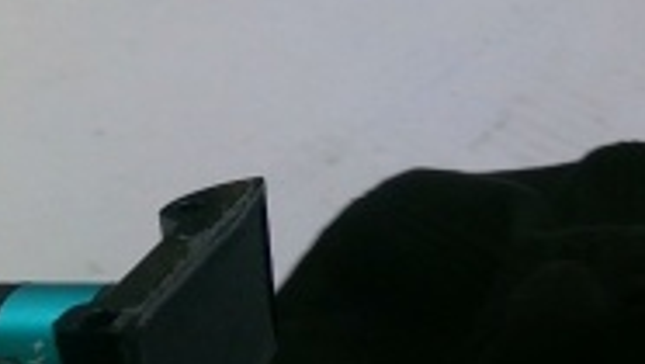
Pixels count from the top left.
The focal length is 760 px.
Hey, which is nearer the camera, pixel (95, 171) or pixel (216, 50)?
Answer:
Pixel (95, 171).
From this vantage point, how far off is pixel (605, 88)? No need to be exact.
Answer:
34 centimeters or so.
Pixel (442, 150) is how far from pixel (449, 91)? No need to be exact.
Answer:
It's about 4 centimeters.
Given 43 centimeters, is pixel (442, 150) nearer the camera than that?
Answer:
yes
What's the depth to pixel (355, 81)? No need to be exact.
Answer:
Estimated at 34 centimeters.
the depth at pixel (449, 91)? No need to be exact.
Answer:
The depth is 34 centimeters.
